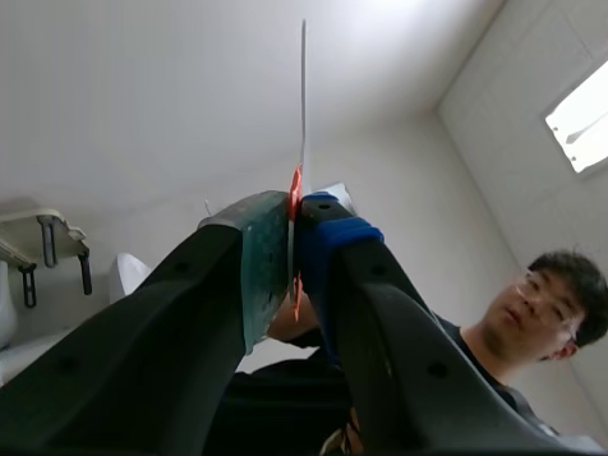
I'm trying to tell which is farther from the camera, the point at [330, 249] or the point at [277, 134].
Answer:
The point at [277, 134].
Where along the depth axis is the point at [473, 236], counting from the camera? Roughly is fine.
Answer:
About 8 feet.
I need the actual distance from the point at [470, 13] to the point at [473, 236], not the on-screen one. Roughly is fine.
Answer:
About 4 feet.
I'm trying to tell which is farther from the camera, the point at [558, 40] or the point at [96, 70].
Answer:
The point at [558, 40].
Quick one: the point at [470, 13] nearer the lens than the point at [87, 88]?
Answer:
Nope.
